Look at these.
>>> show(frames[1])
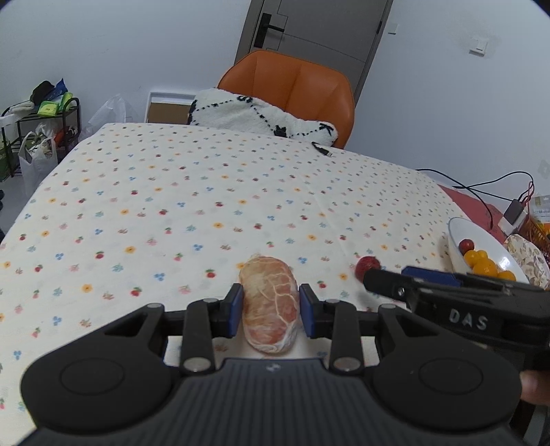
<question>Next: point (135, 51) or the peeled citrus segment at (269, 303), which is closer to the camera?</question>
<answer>peeled citrus segment at (269, 303)</answer>
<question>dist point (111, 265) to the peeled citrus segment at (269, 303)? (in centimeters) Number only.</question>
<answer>11.9</answer>
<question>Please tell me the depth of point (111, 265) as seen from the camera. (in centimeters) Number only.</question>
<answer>15.9</answer>
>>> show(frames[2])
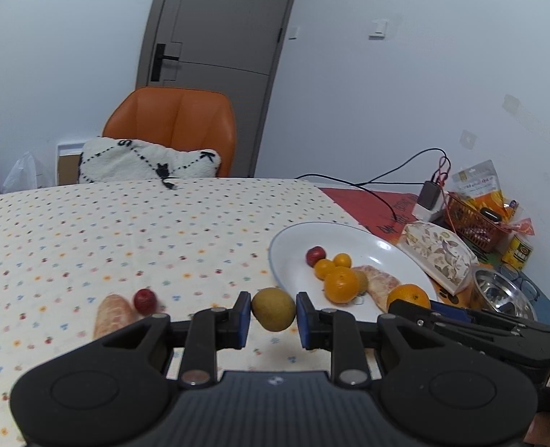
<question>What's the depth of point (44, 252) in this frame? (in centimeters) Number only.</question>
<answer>23.3</answer>
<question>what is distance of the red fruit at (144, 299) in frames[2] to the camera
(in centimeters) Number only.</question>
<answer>20.7</answer>
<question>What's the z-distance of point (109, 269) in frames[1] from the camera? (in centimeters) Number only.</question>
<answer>15.5</answer>
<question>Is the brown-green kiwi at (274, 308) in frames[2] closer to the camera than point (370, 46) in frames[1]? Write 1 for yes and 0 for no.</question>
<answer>1</answer>
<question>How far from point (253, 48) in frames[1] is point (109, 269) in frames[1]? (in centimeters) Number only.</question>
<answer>154.5</answer>
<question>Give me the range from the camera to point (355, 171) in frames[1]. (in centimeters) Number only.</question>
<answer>41.5</answer>
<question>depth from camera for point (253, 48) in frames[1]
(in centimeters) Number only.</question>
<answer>124.1</answer>
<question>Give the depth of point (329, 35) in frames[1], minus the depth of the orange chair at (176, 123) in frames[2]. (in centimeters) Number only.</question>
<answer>39.0</answer>
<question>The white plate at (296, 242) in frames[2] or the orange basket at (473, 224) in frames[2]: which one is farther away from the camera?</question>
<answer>orange basket</answer>
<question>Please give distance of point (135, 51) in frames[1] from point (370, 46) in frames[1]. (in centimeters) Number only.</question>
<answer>149.3</answer>
